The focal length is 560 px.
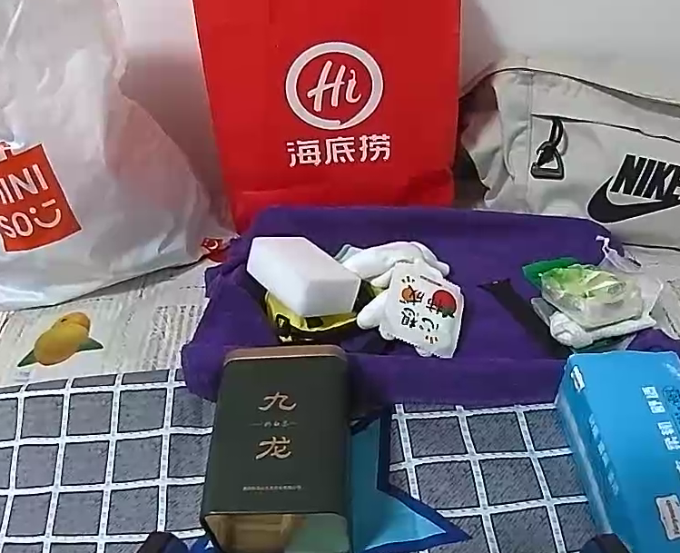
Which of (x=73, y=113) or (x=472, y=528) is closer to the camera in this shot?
(x=472, y=528)

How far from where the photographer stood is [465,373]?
0.367 metres

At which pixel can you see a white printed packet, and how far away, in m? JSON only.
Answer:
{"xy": [426, 314], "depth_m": 0.414}

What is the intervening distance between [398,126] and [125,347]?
1.025ft

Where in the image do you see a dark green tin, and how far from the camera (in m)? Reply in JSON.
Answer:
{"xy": [285, 455], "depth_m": 0.287}

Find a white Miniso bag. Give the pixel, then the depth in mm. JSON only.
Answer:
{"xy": [40, 142], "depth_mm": 390}

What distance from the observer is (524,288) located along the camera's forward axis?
1.577 feet

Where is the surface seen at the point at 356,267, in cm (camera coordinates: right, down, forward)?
(1.2, -0.7, 42.6)

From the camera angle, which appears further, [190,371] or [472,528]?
[190,371]

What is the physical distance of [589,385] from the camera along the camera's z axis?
1.058 feet

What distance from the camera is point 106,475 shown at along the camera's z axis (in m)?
0.346

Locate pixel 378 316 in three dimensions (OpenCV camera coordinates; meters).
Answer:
(0.028, 0.030, 0.413)

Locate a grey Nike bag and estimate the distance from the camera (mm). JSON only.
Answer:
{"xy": [621, 160], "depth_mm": 502}

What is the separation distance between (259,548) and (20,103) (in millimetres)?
371

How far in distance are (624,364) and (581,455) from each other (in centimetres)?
6.7

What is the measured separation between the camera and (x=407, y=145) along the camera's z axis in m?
0.522

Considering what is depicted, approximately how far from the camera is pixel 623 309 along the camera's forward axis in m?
0.388

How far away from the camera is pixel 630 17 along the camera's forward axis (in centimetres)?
56.9

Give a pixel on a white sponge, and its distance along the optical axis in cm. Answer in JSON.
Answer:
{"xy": [303, 273], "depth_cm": 40.0}

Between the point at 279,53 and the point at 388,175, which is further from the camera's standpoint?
the point at 388,175

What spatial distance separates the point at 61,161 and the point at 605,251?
46.9cm

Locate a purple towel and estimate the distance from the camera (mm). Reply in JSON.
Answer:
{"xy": [485, 241], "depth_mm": 528}

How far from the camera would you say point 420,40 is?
0.462 metres
